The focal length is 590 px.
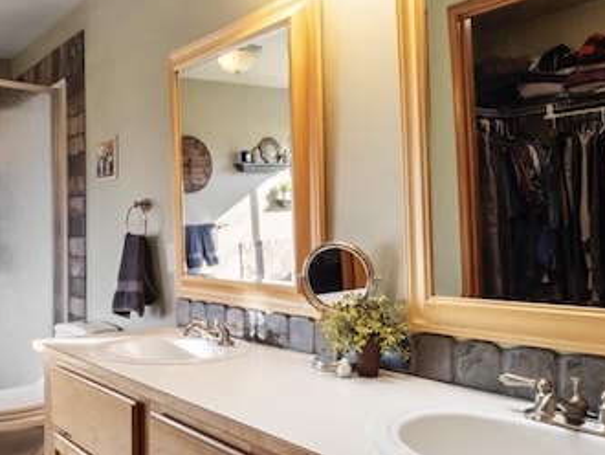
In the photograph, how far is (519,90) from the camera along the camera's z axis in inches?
51.0

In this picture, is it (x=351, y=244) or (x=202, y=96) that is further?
(x=202, y=96)

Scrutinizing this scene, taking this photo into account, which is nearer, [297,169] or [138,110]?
[297,169]

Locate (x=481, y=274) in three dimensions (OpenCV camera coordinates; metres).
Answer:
(0.38, 0.10, 1.34)

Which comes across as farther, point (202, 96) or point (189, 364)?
point (202, 96)

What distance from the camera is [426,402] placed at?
122 centimetres

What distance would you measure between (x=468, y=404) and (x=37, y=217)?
2570 millimetres

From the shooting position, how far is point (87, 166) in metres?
2.87

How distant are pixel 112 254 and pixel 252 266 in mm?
1031

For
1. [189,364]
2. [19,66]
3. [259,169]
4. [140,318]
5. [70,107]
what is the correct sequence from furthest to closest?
[19,66] → [70,107] → [140,318] → [259,169] → [189,364]

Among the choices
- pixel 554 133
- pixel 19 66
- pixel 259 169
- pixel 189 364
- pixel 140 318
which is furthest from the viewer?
pixel 19 66

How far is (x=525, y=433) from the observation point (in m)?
1.10

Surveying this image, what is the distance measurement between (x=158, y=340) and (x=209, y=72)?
0.94m

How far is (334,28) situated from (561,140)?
0.69 metres

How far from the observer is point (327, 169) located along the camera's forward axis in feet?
5.42

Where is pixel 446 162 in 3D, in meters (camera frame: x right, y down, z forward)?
(0.32, -0.15, 1.39)

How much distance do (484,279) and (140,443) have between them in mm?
878

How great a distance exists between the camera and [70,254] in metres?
3.03

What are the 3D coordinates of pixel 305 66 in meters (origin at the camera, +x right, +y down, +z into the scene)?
(0.00, -0.46, 1.68)

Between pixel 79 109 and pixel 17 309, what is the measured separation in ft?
3.61

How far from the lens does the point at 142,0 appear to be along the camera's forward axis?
2.43 meters

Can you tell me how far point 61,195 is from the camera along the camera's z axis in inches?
122

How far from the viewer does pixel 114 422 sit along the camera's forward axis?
145 centimetres
